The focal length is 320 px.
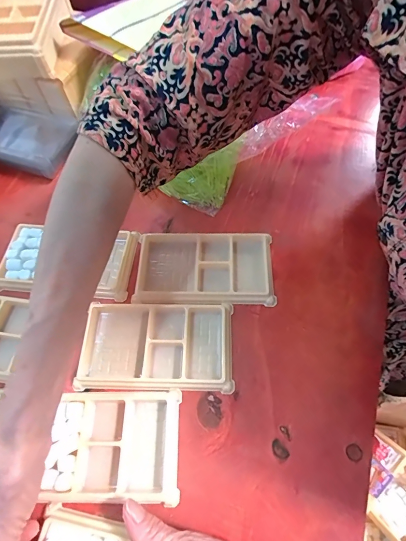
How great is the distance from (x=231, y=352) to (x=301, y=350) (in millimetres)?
62

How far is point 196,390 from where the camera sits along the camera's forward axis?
0.881 ft

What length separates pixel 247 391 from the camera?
10.58 inches

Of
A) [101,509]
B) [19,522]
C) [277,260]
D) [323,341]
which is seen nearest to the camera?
[19,522]

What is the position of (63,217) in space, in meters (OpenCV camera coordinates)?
(-0.093, -0.035, 0.209)

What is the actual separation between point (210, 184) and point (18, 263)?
0.22 metres

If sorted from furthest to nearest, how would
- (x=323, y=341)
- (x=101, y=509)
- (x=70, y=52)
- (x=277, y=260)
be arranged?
(x=70, y=52) > (x=277, y=260) > (x=323, y=341) > (x=101, y=509)

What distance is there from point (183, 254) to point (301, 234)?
12.8cm

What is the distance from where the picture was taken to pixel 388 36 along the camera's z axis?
0.17 meters

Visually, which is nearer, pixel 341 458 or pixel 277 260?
pixel 341 458

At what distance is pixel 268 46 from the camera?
19.5 centimetres

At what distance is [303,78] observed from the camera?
8.82 inches

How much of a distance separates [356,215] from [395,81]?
15.8 cm

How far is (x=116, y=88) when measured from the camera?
0.22 meters

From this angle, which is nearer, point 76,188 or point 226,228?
point 76,188

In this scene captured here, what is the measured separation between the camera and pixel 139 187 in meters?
0.26

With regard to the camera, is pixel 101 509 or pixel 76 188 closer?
pixel 76 188

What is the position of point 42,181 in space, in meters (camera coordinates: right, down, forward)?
(-0.199, -0.110, 0.391)

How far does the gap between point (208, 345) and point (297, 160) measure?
0.25 m

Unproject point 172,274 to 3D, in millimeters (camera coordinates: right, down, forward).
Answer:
(-31, 4, 323)

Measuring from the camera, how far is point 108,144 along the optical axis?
214 millimetres

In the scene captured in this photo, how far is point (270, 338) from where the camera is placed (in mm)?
286

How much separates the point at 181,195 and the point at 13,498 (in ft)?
0.97
